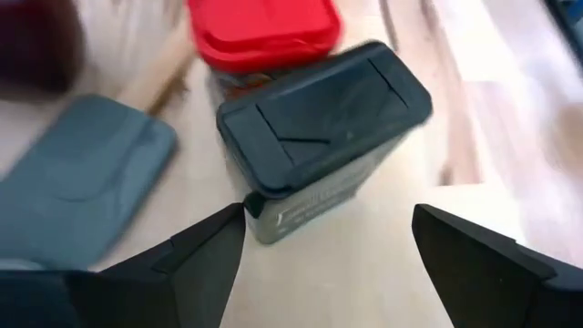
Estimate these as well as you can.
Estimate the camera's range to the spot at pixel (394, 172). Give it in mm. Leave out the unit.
171
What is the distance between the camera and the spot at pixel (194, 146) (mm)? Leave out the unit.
165
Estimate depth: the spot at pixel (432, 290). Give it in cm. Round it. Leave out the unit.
15
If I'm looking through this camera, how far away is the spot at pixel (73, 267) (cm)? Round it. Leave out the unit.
13
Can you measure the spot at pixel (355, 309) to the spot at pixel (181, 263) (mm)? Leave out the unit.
107
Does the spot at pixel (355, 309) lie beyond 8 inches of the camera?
No.
